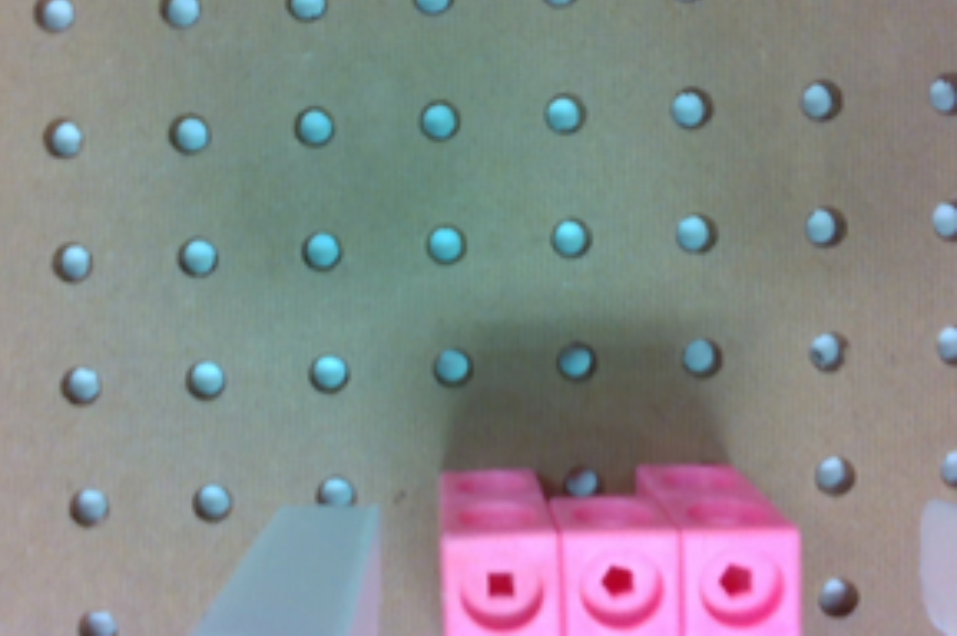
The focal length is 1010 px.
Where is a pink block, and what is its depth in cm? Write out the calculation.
Pixel: (620, 561)
Edge pixels: (563, 568), (675, 564)
Size in the image = sqrt((675 - 563)^2 + (568 - 564)^2) = 112 px
Actual size: about 1.8 cm
Depth = focal length * actual size / size in the image = 1010 * 1.8 / 112 = 16.2 cm
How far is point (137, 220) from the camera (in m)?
0.21
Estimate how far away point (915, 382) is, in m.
0.21
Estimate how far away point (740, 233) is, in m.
0.20
